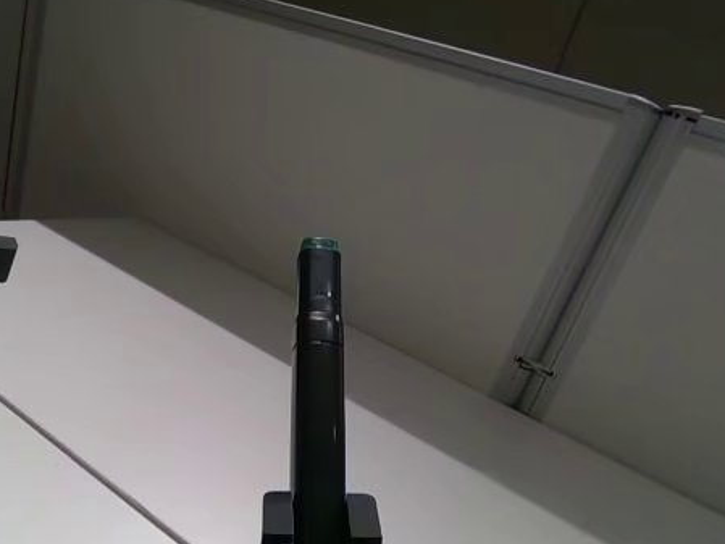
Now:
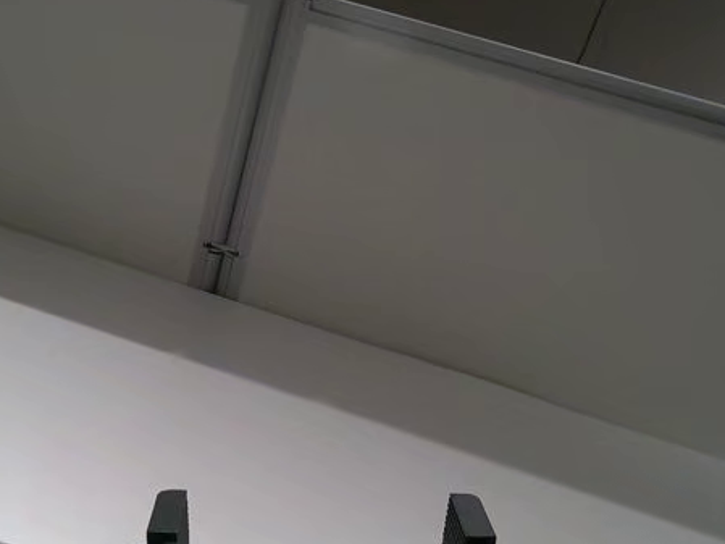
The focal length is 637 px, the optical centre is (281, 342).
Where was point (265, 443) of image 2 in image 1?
out of view
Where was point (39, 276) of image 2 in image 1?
[350, 365]
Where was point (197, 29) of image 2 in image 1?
[554, 145]
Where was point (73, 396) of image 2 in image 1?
[394, 505]
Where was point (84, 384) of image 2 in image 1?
[403, 494]
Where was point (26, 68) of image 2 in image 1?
[370, 168]
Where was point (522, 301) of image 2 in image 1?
out of view
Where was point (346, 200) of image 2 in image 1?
[696, 338]
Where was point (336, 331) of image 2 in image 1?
[654, 479]
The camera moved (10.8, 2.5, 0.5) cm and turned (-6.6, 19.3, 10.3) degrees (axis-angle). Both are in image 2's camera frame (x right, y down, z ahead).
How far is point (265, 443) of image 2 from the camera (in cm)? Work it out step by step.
Same point in image 1: out of view, so can't triangulate
Depth ~ 55.8 cm
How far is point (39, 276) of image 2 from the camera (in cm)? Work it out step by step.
Same point in image 1: (350, 365)
Lens distortion: small
With the camera's turn undone = (350, 365) rotated by (6.6, -19.3, -10.3) degrees = (130, 298)
Parallax in x = 130 - 39 = 91 px
Pixels from centre = 130 - 281 = -151 px
Depth = (focal length * move right - pixels from centre * move ahead) / parallax = (637 * 10.8 - (-151) * 0.5) / 91 = (6879.6 - (-75.5)) / 91 = 6955.1 / 91 = 76.4 cm
